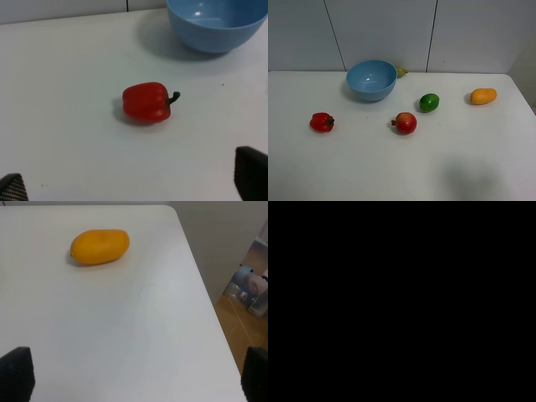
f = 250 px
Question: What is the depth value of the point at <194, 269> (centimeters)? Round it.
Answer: around 50 cm

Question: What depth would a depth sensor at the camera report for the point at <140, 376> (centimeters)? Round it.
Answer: around 36 cm

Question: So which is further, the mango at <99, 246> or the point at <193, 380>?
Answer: the mango at <99, 246>

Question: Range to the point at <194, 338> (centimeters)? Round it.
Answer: around 40 cm

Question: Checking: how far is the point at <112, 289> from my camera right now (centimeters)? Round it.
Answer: around 46 cm

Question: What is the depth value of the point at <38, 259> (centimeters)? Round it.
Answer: around 50 cm

